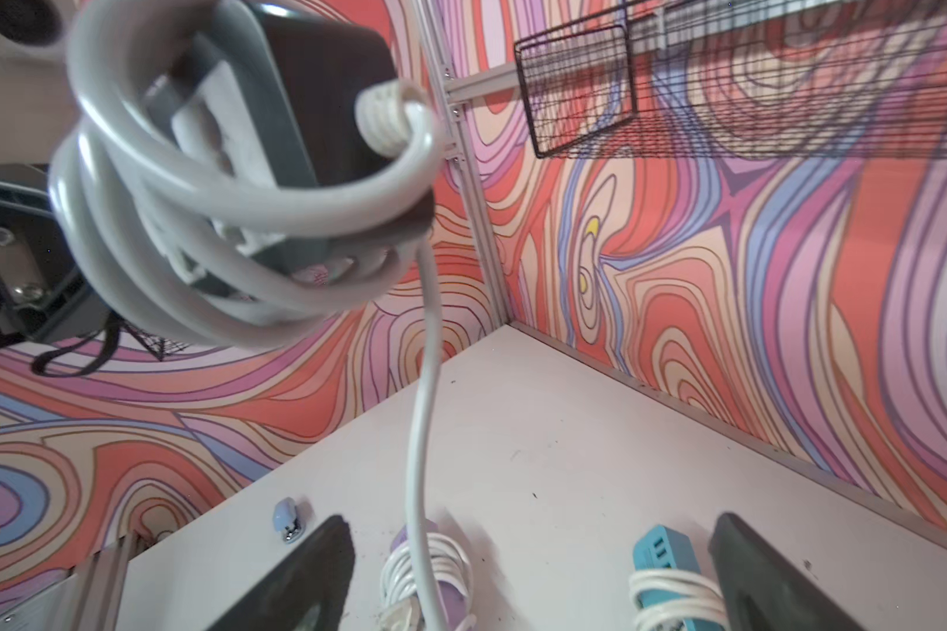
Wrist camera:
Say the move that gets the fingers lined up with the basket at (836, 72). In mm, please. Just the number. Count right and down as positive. (+258, -110)
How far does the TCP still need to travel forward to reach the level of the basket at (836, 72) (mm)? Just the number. 321
